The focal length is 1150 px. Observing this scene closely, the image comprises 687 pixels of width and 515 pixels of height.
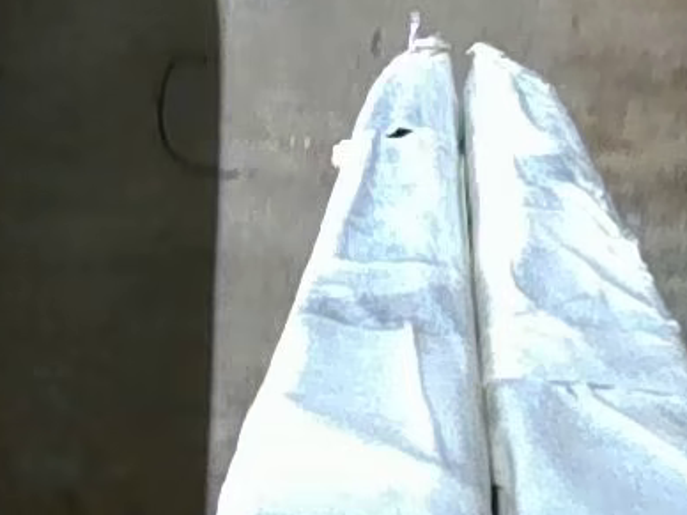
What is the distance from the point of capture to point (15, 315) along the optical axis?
2.329ft

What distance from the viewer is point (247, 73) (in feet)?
2.523

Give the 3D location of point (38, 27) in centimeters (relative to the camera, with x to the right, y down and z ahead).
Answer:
(-20.8, -15.6, 76.8)

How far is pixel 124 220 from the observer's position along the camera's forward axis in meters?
0.733

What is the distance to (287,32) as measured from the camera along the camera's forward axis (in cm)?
78.0

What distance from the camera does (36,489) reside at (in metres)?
0.681

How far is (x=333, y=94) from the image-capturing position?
30.22 inches

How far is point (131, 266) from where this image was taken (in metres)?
0.724

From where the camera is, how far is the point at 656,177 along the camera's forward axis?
0.767 meters

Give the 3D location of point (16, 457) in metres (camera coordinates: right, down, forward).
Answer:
(-0.192, 0.116, 0.686)

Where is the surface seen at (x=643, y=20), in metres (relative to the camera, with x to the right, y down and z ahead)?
(0.213, -0.168, 0.801)

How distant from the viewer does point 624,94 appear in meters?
0.783
